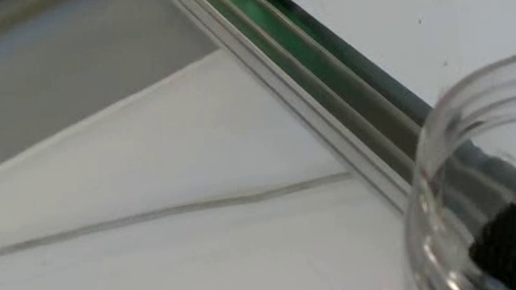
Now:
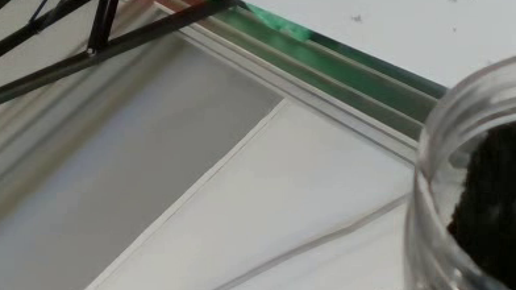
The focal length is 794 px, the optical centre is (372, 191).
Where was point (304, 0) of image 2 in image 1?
out of view
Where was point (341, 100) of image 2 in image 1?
[279, 66]
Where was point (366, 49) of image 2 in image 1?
[322, 18]
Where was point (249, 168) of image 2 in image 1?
[164, 109]
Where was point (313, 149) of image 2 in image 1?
[237, 108]
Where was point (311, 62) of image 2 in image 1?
[257, 19]
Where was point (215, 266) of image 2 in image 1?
[102, 201]
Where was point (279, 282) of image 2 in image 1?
[166, 234]
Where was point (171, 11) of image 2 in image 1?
out of view
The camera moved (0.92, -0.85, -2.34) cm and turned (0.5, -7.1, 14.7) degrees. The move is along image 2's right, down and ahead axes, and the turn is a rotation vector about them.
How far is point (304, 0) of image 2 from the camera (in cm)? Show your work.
Same point in image 1: out of view, so can't triangulate
Estimated depth ≈ 61.7 cm
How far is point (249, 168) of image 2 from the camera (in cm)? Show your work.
Same point in image 1: (164, 109)
Lens distortion: small
With the camera's turn undone = (164, 109) rotated by (-0.5, 7.1, -14.7) degrees = (253, 160)
Disparity in y = 160 - 168 = -8 px, too small to triangulate
Estimated depth ≈ 89.2 cm
